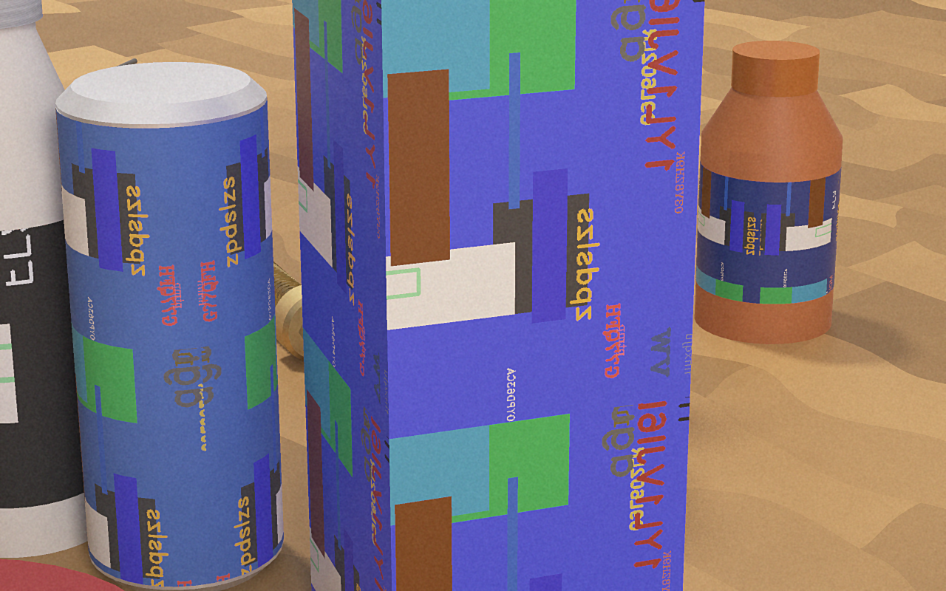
Estimate depth: the bottle seen at (x=768, y=201).

0.687 meters

Estimate depth: the point at (x=299, y=400).

0.658 meters

Estimate depth: the can seen at (x=173, y=322).

0.501 meters

Estimate depth: the point at (x=13, y=306).

0.528 meters

Estimate depth: the point at (x=672, y=524).

0.464 meters

